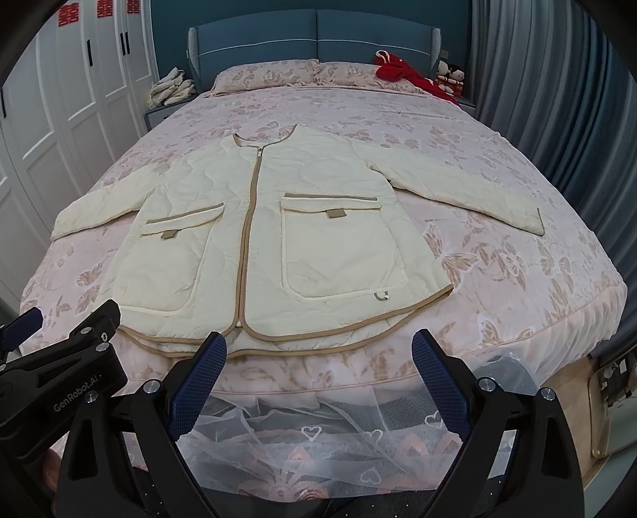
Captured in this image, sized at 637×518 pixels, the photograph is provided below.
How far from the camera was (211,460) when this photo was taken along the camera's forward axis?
192mm

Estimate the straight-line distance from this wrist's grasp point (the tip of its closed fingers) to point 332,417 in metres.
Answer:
0.16

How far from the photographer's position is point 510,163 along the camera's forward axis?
66.0 cm

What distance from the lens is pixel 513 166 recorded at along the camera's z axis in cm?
64.7

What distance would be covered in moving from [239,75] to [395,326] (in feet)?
5.43

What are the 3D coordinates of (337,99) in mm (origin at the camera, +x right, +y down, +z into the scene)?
(83, -811, 986)

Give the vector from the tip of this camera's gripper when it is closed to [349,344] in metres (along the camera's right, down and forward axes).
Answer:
(0.032, 0.049, 0.139)

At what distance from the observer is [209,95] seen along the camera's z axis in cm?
119.3

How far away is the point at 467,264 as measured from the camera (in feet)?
1.13

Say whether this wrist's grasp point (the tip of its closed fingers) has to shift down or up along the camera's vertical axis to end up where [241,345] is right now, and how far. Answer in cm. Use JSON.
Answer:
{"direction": "down", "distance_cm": 5.1}

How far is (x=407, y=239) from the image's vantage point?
343mm

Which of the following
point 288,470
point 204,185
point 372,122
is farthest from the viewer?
point 372,122

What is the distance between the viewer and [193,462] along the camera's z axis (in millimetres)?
185

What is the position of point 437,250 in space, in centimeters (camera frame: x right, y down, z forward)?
(19.0, -2.9, 36.6)

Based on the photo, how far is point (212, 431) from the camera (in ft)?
0.71

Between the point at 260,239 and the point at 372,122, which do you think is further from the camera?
the point at 372,122

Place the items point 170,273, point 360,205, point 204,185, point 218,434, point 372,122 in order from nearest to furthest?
point 218,434 < point 170,273 < point 360,205 < point 204,185 < point 372,122

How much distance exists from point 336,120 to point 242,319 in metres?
0.77

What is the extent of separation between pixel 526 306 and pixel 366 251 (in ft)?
0.94

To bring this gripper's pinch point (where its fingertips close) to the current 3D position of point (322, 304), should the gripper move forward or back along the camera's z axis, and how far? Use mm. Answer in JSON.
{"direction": "forward", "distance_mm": 152}

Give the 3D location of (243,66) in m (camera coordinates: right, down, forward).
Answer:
(-0.500, -1.327, 1.166)

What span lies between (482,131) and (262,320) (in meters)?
1.31

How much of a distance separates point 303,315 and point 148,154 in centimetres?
83.4

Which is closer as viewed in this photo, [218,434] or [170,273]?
[218,434]

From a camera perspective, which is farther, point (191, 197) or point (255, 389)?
point (191, 197)

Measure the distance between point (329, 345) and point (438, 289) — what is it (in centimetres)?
15.6

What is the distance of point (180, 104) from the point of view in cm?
136.5
